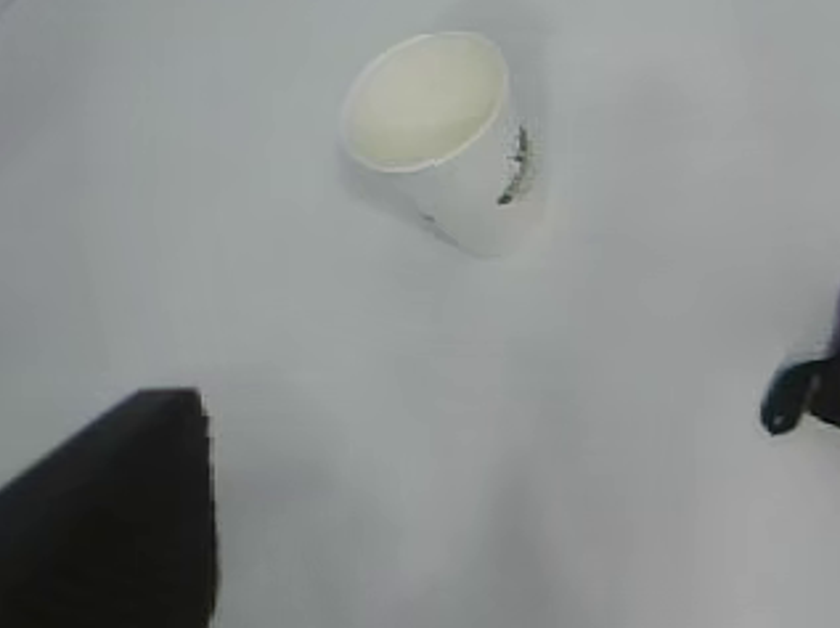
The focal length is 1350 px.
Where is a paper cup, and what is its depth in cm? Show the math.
Position in the image: (430, 120)
Endpoints: (375, 60), (535, 195)
Span in pixels = √((535 − 375)² + (195 − 60)²) = 209 px
Real span ≈ 11.0 cm
Distance = focal length × real span ÷ span in pixels = 1350 × 11.0 ÷ 209 = 71.1 cm
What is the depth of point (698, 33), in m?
0.784
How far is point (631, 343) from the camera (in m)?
0.670
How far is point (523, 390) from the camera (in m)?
0.668
